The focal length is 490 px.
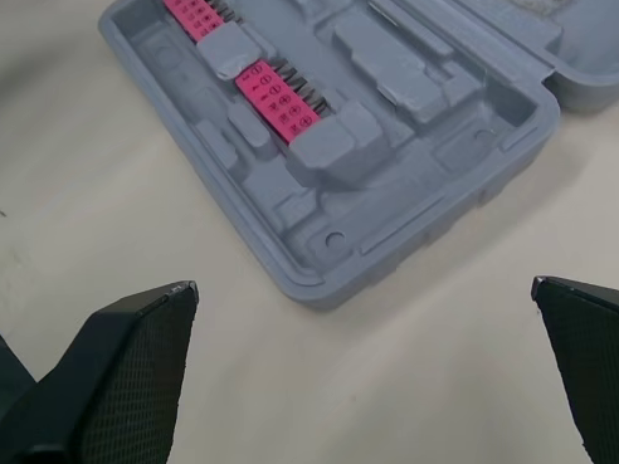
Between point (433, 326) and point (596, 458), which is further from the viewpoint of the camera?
point (433, 326)

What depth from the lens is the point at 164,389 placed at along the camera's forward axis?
3.21 inches

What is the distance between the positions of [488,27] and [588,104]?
50 millimetres

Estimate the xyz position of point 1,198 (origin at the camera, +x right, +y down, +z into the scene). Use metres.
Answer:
(-0.146, -0.016, 0.235)

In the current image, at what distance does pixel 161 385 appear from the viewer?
0.263 ft

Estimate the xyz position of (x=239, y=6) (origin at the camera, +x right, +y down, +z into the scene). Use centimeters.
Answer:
(-3.5, -11.3, 25.1)

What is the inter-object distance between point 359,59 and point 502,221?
9.1cm

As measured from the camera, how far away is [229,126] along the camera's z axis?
8.67 inches

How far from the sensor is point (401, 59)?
0.209 meters

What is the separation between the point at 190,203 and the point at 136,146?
4.7 cm

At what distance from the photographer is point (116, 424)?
0.207 feet

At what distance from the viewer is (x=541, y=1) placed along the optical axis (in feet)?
0.709

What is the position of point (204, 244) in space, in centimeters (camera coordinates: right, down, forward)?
(-4.3, 0.5, 20.3)

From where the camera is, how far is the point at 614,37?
201 millimetres

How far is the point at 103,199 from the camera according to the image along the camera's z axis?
22.2cm

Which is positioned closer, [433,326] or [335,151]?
[433,326]

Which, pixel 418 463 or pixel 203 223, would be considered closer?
pixel 418 463

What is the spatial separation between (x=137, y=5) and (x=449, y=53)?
159 mm

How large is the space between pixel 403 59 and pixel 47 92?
0.625 ft

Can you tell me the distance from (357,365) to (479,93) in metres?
0.117

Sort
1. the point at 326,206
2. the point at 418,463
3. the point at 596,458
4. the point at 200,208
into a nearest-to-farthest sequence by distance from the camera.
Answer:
the point at 596,458, the point at 418,463, the point at 326,206, the point at 200,208

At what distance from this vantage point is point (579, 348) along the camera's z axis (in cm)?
8.4

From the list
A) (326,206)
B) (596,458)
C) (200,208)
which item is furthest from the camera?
(200,208)
